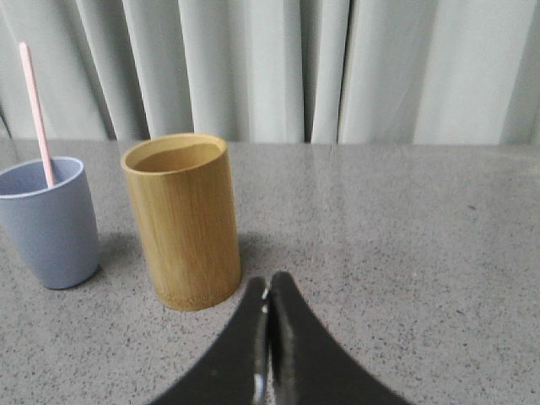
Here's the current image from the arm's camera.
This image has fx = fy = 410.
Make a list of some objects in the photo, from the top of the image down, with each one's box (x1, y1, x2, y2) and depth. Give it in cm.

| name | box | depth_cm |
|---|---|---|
| white curtain | [0, 0, 540, 144] | 60.0 |
| pink straw | [19, 42, 56, 188] | 36.7 |
| brown cup | [122, 133, 241, 310] | 29.3 |
| light blue cup | [0, 157, 99, 289] | 34.8 |

